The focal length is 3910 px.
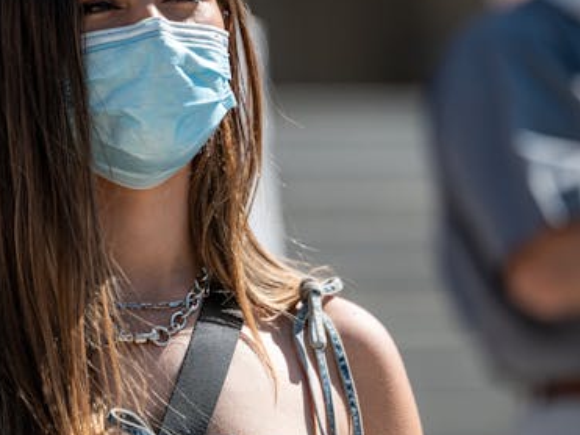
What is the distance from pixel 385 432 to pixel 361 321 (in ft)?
0.55

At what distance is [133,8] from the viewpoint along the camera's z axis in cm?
439

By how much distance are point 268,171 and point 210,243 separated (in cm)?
275

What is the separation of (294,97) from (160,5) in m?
19.6

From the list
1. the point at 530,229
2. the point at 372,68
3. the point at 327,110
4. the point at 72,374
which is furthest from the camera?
the point at 372,68

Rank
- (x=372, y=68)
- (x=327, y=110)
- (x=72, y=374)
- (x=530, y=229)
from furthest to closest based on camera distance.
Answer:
1. (x=372, y=68)
2. (x=327, y=110)
3. (x=530, y=229)
4. (x=72, y=374)

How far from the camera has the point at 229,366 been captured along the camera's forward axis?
4369 mm

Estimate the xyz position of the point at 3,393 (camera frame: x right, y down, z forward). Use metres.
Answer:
(-0.30, 0.19, 4.16)

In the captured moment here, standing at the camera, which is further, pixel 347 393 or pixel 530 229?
pixel 530 229

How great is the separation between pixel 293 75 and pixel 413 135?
7734 millimetres

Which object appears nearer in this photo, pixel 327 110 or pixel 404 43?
pixel 327 110

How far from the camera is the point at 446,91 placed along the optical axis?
8452 millimetres

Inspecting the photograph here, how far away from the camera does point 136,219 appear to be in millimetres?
4519

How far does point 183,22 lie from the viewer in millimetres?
4417

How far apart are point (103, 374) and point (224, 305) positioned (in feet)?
0.93

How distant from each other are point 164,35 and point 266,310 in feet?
1.29

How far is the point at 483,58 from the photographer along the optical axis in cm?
824

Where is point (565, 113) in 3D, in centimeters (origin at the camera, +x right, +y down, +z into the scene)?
(56, -21, 800)

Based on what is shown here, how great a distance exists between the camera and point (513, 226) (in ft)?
26.1

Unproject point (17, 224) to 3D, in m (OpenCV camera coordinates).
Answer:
(-0.30, 0.01, 4.32)

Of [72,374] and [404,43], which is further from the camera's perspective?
[404,43]

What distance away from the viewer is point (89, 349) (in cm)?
432

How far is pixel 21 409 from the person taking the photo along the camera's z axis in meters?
4.17
